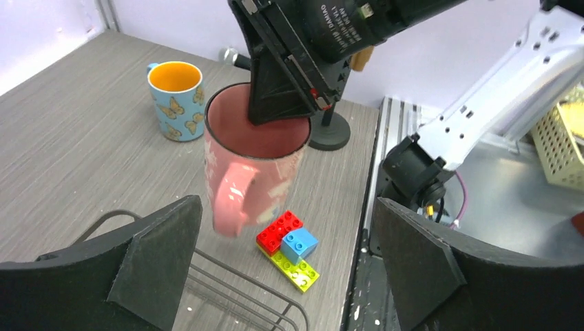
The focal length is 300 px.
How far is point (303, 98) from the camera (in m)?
0.223
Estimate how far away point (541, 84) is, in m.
0.324
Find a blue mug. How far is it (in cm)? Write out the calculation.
Position in the image: (175, 77)
Endpoints: (173, 62), (181, 140)
Span in pixels = √((181 - 173)² + (140 - 62)²) = 78 px
Real span ≈ 13.5 cm
Distance = focal length · real span / span in pixels = 300 · 13.5 / 78 = 51.9 cm
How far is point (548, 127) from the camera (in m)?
0.628
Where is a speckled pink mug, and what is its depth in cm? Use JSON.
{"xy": [273, 158], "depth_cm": 21.9}
